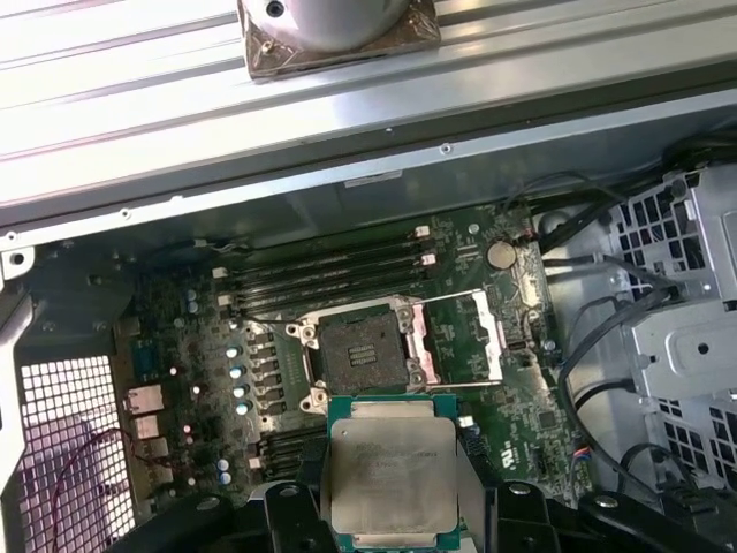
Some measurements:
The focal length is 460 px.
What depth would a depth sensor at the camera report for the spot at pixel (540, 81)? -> Looks like 36.1 centimeters.
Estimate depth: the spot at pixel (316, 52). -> It's roughly 36.5 centimeters from the lens.
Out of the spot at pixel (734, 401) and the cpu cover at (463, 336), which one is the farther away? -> Looks like the cpu cover at (463, 336).
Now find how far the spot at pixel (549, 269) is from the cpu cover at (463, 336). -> Estimated: 8.8 centimeters.
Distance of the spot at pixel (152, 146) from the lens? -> Estimated at 20.2 centimeters.
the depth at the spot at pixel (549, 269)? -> Around 35.0 centimeters.
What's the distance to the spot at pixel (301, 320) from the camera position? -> Roughly 33.4 centimeters from the viewpoint.
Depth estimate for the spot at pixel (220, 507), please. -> It's about 10.4 centimeters away.
